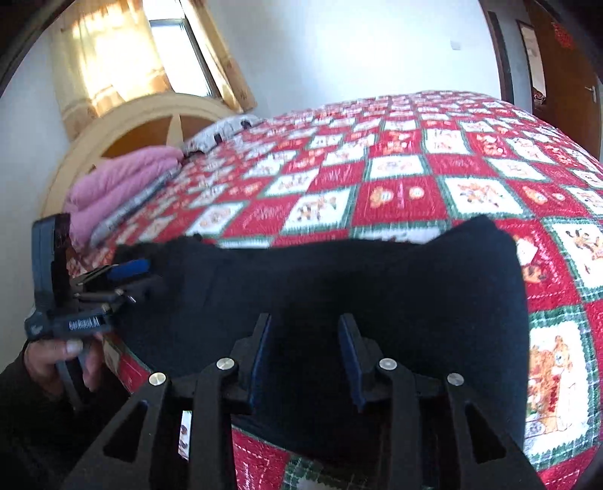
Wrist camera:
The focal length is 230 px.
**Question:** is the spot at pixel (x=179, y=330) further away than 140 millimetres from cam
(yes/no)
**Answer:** Yes.

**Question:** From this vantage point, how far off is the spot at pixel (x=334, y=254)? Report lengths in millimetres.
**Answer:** 178 millimetres.

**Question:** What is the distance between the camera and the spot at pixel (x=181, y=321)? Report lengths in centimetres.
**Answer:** 18.7 centimetres.

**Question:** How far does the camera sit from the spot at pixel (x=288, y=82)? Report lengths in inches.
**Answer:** 72.4 inches.

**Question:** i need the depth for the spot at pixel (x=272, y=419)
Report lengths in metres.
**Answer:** 0.113 metres.

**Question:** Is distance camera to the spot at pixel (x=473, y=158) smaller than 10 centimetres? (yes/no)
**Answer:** No.

